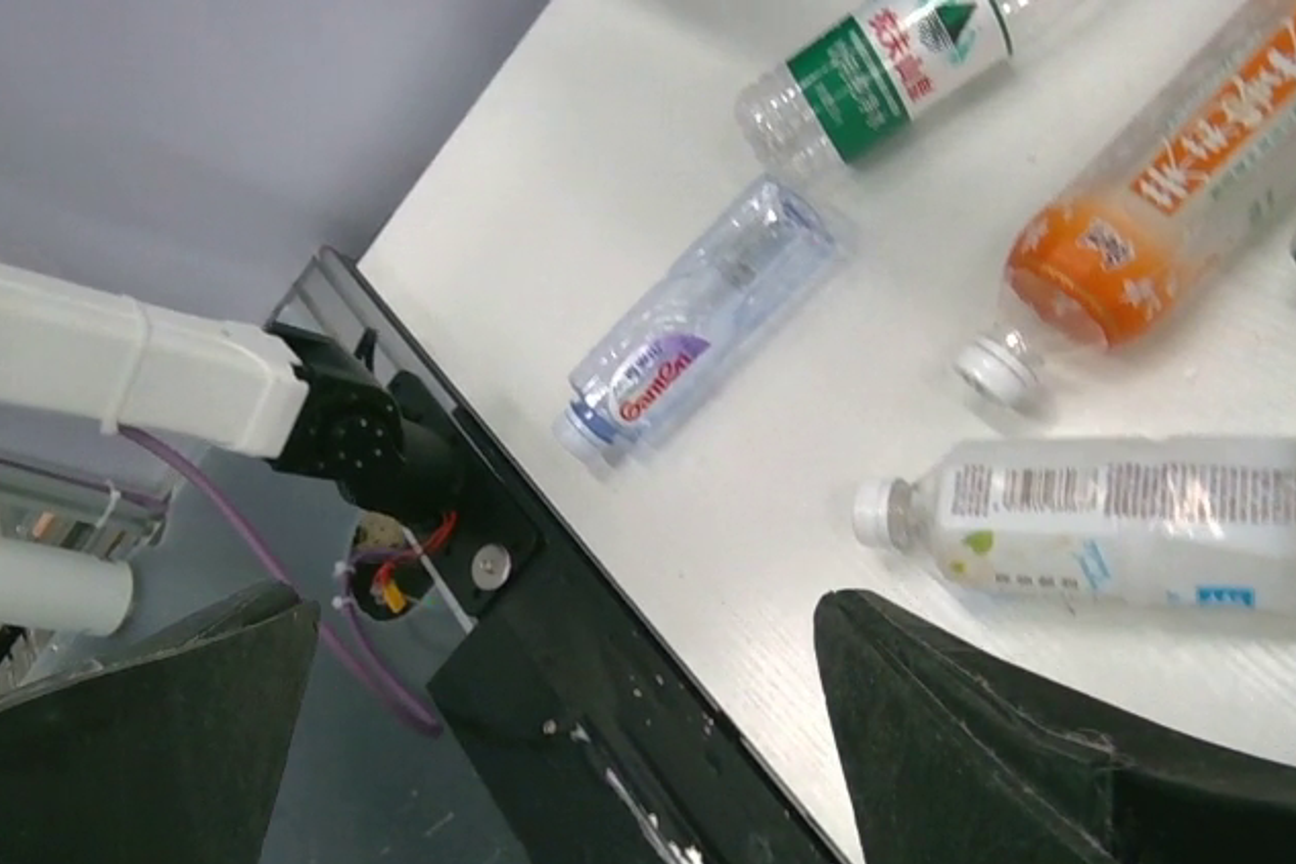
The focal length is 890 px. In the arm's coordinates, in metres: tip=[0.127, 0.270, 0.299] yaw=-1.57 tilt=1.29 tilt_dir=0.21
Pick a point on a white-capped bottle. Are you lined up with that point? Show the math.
White-capped bottle: pixel (1278, 525)
Spot straight below the gripper: (969, 720)
Error right in the picture: about 0.116 m
Error up in the picture: about 0.052 m
Picture right, in the arm's axes = (cos(yaw), sin(yaw)) = (cos(-1.57), sin(-1.57)) = (0.001, -1.000)
Picture up, in the arm's axes = (-sin(yaw), cos(yaw)) = (1.000, 0.001)
Move = error right * picture right + error up * picture up = 0.116 * (0.001, -1.000) + 0.052 * (1.000, 0.001) = (0.052, -0.116) m
Goal = tip + move = (0.127, 0.270) + (0.052, -0.116) = (0.179, 0.154) m
Length of the move = sqrt(0.052^2 + (-0.116)^2) = 0.127 m
Lined up (within 0.02 m)? 0.127 >= 0.02, so no
